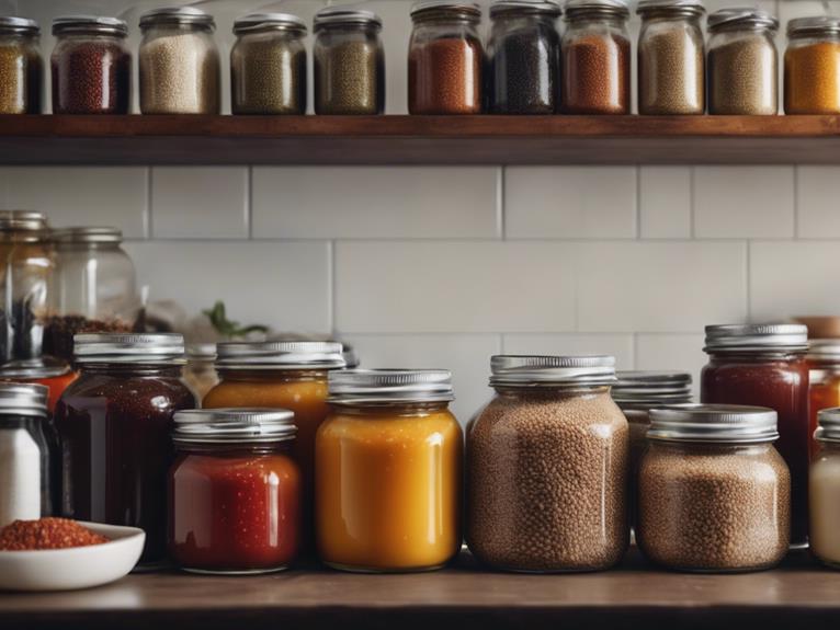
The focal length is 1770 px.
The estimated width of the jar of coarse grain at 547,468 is 9.4 centimetres.
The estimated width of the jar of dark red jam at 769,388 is 6.5 centimetres.
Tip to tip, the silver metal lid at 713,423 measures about 7.4 centimetres.
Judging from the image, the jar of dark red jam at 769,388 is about 14.5 centimetres long.
